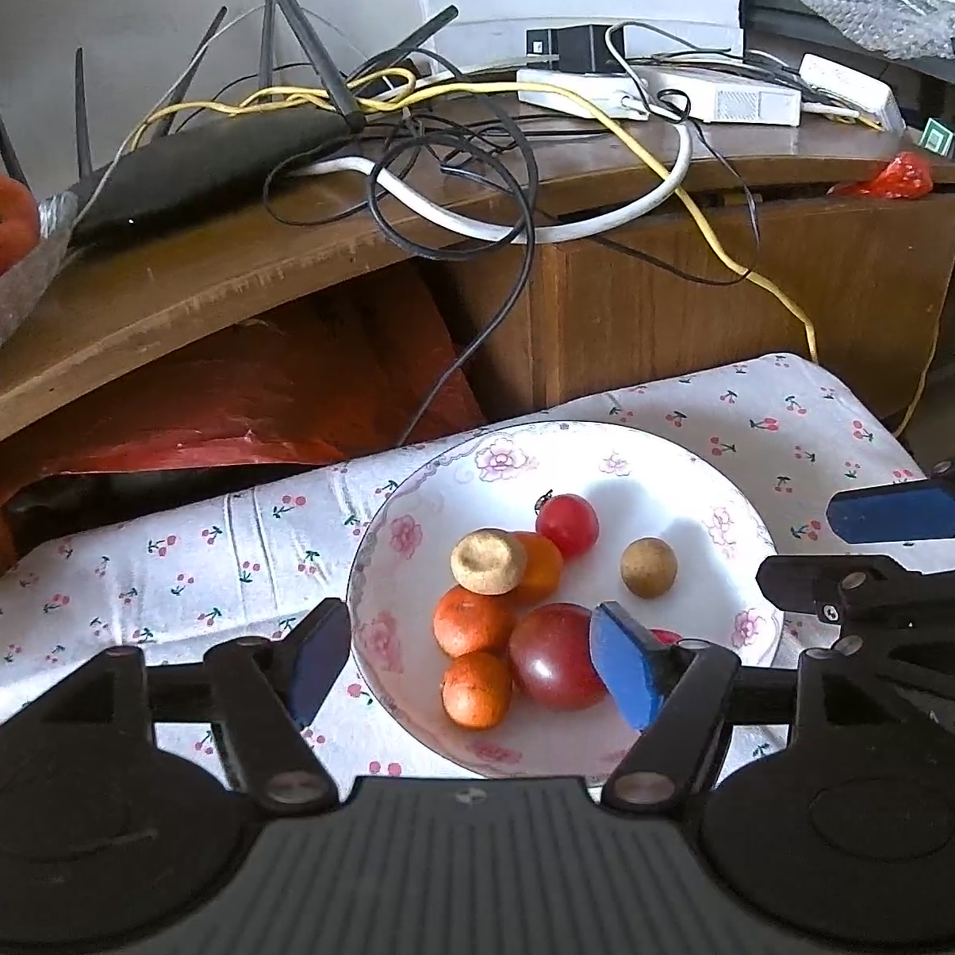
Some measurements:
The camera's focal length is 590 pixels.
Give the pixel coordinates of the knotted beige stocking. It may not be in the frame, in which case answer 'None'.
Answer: None
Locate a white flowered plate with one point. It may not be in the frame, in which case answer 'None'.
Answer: x=695, y=472
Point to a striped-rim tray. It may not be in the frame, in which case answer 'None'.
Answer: None
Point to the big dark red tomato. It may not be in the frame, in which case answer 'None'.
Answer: x=556, y=665
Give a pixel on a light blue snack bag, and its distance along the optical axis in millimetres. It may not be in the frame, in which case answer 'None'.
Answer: None
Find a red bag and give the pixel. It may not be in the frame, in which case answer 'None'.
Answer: x=243, y=408
